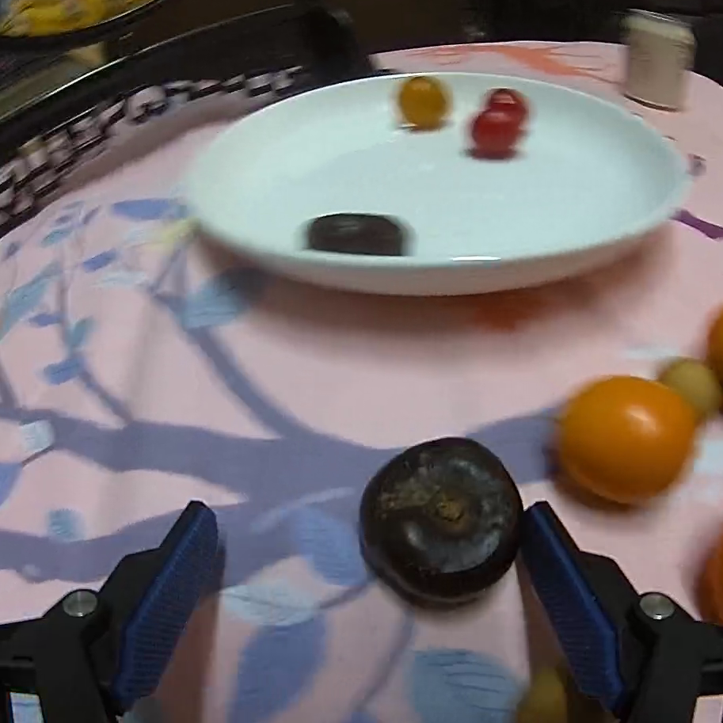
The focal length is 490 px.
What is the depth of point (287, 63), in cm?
36.5
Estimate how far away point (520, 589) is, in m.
0.114
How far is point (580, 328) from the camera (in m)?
0.169
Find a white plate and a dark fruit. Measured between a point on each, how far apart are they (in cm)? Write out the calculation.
White plate: at (591, 177), depth ≈ 23.2 cm
Dark fruit: at (441, 513), depth ≈ 10.9 cm
Difference in the image plane ≈ 17.8 cm
Depth difference = 23.2 - 10.9 = 12.3 cm
Distance = √(difference in the image plane² + depth difference²) = √(17.8² + 12.3²) = 21.6 cm
